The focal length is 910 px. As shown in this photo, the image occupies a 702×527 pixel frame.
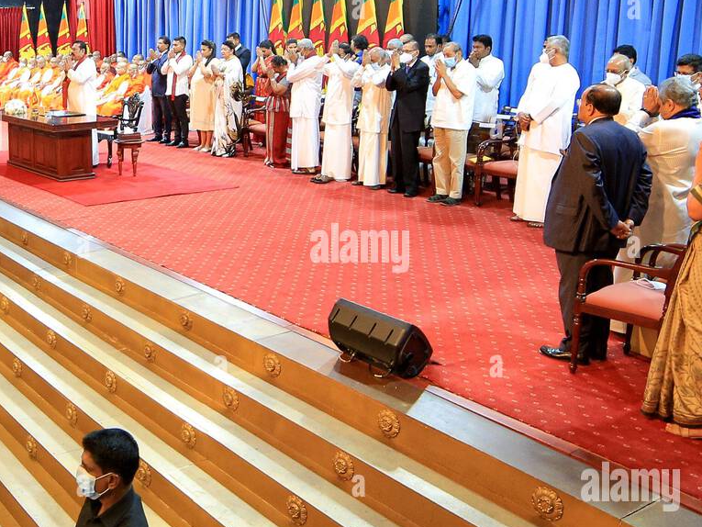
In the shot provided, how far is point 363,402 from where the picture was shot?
3800 millimetres

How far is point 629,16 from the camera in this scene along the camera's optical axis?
27.4 ft

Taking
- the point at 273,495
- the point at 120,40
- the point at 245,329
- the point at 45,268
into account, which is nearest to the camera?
the point at 273,495

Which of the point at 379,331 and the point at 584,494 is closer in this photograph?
the point at 584,494

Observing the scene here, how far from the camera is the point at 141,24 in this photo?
55.3 feet

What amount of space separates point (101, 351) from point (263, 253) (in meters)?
1.47

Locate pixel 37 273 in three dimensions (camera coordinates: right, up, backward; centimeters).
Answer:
(-212, -7, -616)

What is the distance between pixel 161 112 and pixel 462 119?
5.95 metres

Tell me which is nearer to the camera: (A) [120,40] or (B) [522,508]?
(B) [522,508]

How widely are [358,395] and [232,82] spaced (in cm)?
779

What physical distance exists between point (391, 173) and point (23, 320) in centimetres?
429

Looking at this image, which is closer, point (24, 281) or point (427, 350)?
point (427, 350)

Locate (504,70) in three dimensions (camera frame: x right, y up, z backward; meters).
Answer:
(1.58, 1.98, -9.40)

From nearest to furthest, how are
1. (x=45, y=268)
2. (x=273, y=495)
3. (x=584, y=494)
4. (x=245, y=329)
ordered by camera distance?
(x=584, y=494) < (x=273, y=495) < (x=245, y=329) < (x=45, y=268)

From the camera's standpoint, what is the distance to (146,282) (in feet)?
17.8

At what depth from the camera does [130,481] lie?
255 centimetres

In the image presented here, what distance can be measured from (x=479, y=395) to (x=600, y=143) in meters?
1.23

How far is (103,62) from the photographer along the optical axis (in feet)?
41.1

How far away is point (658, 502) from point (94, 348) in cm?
332

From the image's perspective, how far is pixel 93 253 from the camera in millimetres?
6143

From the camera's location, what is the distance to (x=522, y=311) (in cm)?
498

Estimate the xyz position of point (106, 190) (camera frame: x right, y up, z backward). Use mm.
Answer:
(-2300, 686, -8617)

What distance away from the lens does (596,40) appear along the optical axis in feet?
28.2
